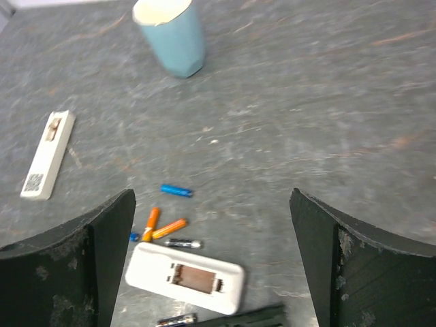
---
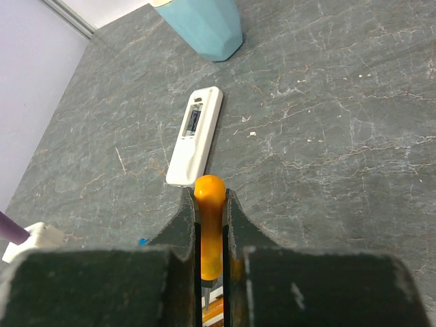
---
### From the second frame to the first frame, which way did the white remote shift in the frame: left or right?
left

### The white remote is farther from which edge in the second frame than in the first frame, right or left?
left

